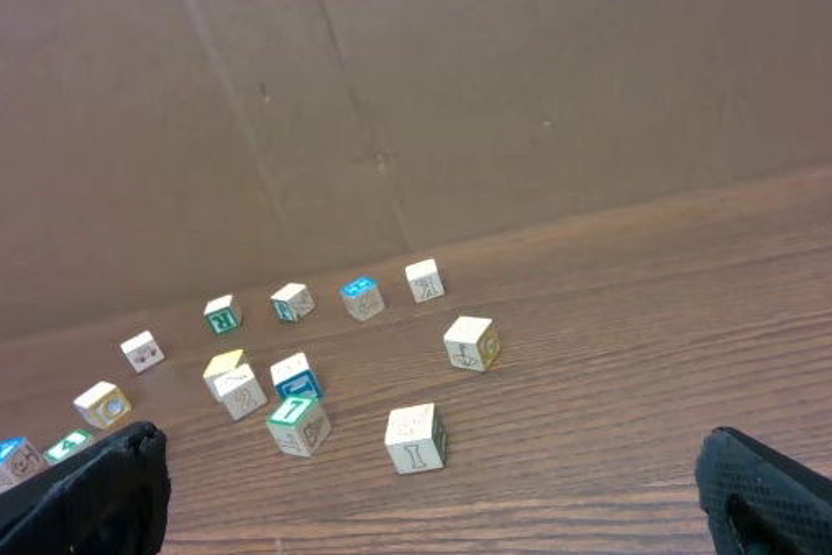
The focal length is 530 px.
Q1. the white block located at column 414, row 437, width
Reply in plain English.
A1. I'd put it at 38 mm.

